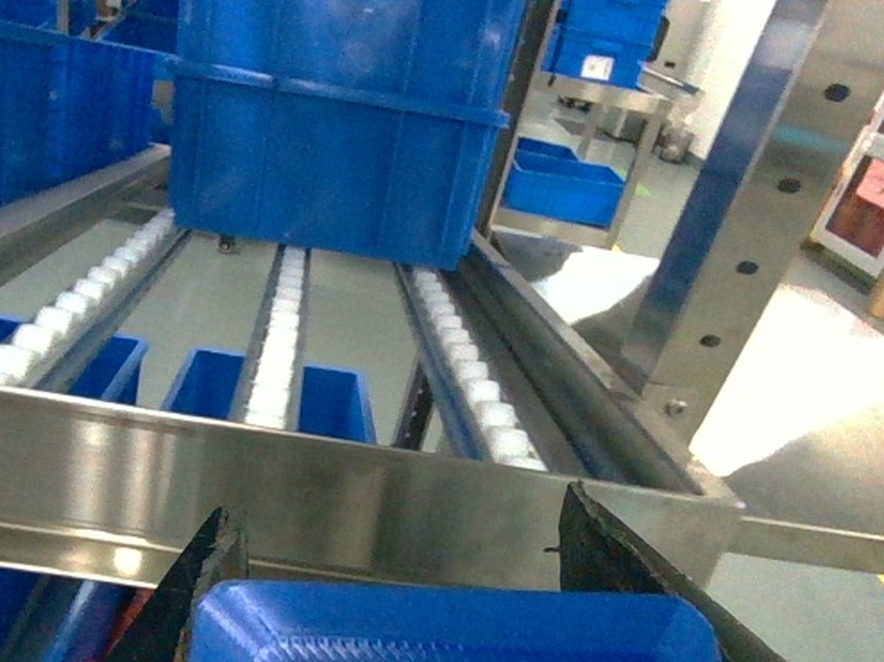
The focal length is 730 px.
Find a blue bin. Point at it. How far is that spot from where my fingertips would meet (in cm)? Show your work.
Where the fingertips would meet: pixel (399, 532), depth ≈ 10.0 cm
Blue bin: pixel (348, 102), depth ≈ 71.4 cm
Ahead = object depth - fingertip depth = 71.4 - 10.0 = 61.4 cm
Right of the fingertips ≈ 0.3 cm
Down from the fingertips ≈ -28.5 cm
Distance = sqrt(ahead^2 + right^2 + down^2) = sqrt(61.4^2 + 0.3^2 + (-28.5)^2) = 67.7 cm
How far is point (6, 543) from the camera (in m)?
0.352
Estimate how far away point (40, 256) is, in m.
0.619
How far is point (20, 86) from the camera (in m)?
0.663
